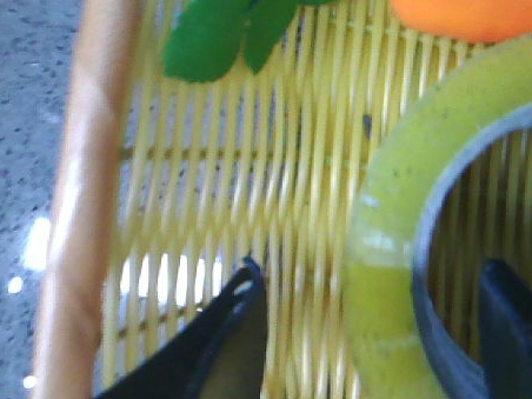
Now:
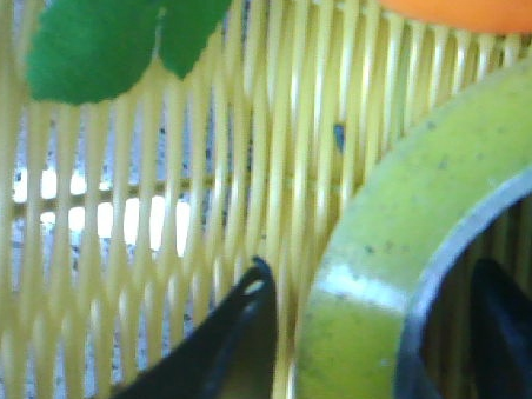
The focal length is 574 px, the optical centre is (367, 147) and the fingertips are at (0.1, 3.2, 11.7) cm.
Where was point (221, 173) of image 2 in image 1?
[279, 149]
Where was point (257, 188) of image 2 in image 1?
[303, 164]
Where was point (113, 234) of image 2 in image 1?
[206, 183]
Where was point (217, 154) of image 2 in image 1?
[276, 135]
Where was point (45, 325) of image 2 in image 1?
[158, 243]
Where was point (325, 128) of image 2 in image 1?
[356, 119]
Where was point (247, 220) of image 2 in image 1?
[296, 189]
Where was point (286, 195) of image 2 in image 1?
[326, 170]
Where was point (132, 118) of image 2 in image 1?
[222, 100]
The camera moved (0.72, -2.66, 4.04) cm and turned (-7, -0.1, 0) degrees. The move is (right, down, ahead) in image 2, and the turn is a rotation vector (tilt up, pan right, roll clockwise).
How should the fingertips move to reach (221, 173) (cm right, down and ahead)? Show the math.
In image 1: (279, 149)
Lens distortion: small
Corrected for the turn = (279, 149) rotated by (7, 0.1, 0) degrees = (279, 79)
Shift in y = 79 - 173 = -94 px
Pixels from centre = 79 - 147 = -68 px
Depth = (focal length × move down - pixels from centre × move ahead) / shift = (574 × (-2.66) - (-68) × 4.04) / (-94) = (-1526.84 - (-274.72)) / (-94) = -1252.12 / (-94) = 13.3 cm
Right of the camera = (x - centre x) × depth / focal length = (221 - 367) × 13.3 / 574 = -3.4 cm
Down from the camera = (y - centre y) × depth / focal length = (173 - 147) × 13.3 / 574 = 0.6 cm
From the fingertips = (right, down, depth) - fingertips = (-3.4, 0.6, 13.3) - (0.1, 3.2, 11.7) = (-3.5, -2.6, 1.6) cm
Would the fingertips close on that exact spot? no
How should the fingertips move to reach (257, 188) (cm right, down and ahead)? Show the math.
In image 1: (303, 164)
Lens distortion: small
Corrected for the turn = (303, 164) rotated by (7, 0.1, 0) degrees = (304, 94)
Shift in y = 94 - 188 = -94 px
Pixels from centre = 94 - 147 = -53 px
Depth = (focal length × move down - pixels from centre × move ahead) / shift = (574 × (-2.66) - (-53) × 4.04) / (-94) = (-1526.84 - (-214.12)) / (-94) = -1312.72 / (-94) = 14.0 cm
Right of the camera = (x - centre x) × depth / focal length = (257 - 367) × 14.0 / 574 = -2.7 cm
Down from the camera = (y - centre y) × depth / focal length = (188 - 147) × 14.0 / 574 = 1.0 cm
From the fingertips = (right, down, depth) - fingertips = (-2.7, 1.0, 14.0) - (0.1, 3.2, 11.7) = (-2.8, -2.2, 2.3) cm
Would the fingertips close on that exact spot? no
